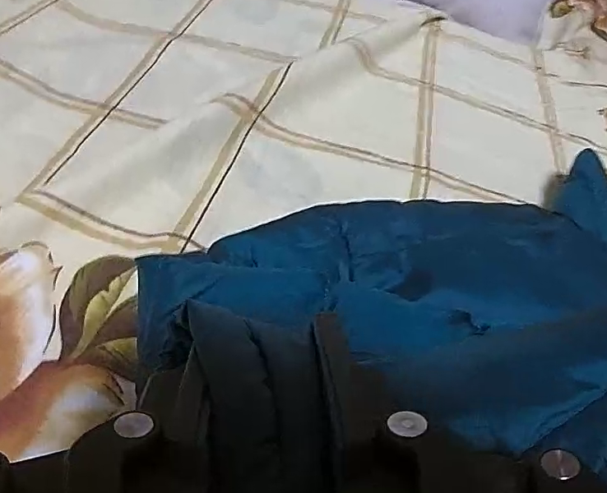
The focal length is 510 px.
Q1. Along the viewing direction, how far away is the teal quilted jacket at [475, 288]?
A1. 20.0 centimetres

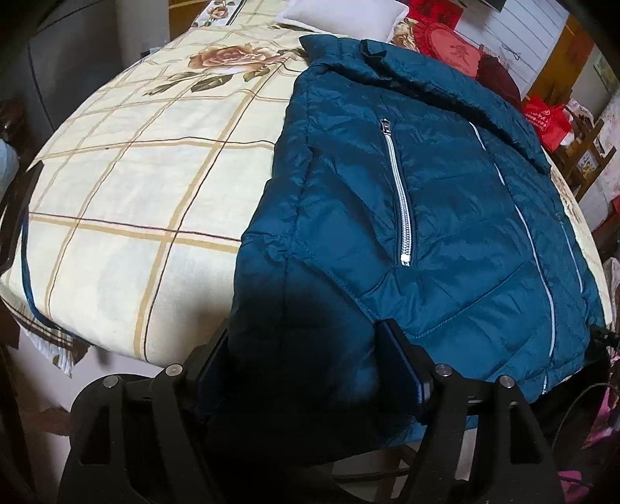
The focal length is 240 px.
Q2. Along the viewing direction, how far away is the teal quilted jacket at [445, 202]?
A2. 15.4 centimetres

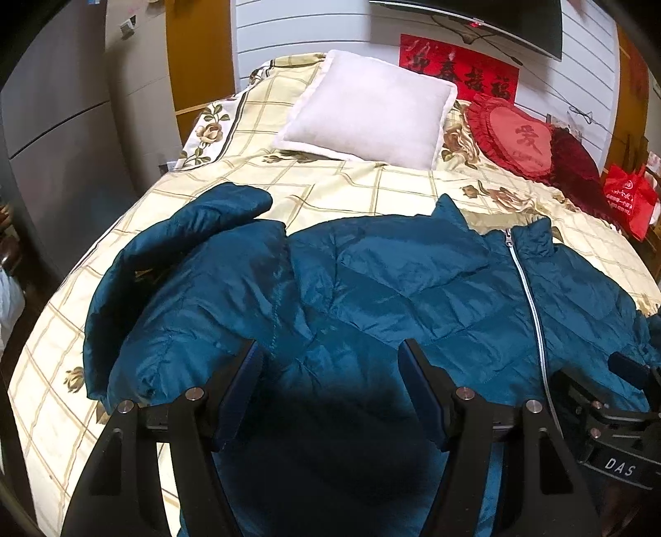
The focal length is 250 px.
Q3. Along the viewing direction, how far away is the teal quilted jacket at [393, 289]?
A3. 22.3 centimetres

